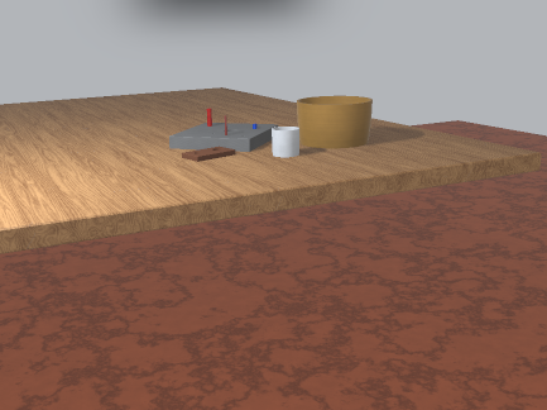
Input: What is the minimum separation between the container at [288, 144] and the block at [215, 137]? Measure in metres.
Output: 0.046
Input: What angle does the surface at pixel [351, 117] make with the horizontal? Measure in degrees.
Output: 87
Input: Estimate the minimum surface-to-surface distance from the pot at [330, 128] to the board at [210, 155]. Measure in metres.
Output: 0.135
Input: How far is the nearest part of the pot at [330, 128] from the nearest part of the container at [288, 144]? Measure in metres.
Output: 0.050
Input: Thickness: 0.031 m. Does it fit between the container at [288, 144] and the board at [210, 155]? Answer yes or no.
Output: yes
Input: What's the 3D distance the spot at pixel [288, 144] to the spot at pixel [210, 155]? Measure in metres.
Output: 0.129
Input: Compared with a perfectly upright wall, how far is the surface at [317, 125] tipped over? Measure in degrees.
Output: 5
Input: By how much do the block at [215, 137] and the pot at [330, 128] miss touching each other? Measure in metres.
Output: 0.055
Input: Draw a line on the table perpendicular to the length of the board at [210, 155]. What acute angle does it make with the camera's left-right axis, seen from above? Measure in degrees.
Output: 49
